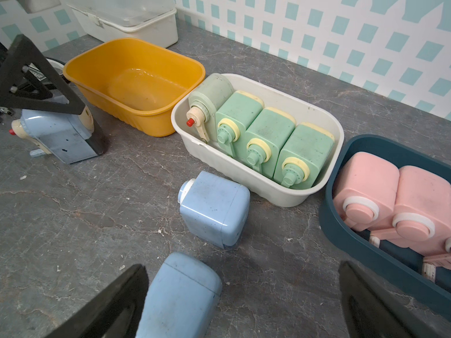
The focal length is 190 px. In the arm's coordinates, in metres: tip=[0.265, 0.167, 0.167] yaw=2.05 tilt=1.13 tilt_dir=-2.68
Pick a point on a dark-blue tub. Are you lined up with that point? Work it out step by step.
Dark-blue tub: pixel (343, 235)
Where the gripper would land if lowered vertically: (235, 308)
Error right in the picture ~ 0.118 m
Error up in the picture ~ 0.062 m
Picture right, in the arm's axes = (cos(yaw), sin(yaw)) = (cos(2.05), sin(2.05)) = (-0.461, 0.887)
Picture up, in the arm's axes = (-sin(yaw), cos(yaw)) = (-0.887, -0.461)
Move = error right * picture right + error up * picture up = 0.118 * (-0.461, 0.887) + 0.062 * (-0.887, -0.461) = (-0.109, 0.076) m
New position = tip + move = (0.265, 0.167) + (-0.109, 0.076) = (0.156, 0.243) m
Length of the move = sqrt((-0.109)**2 + 0.076**2) = 0.133 m
Lined up (within 0.02 m)? 0.133 >= 0.02, so no
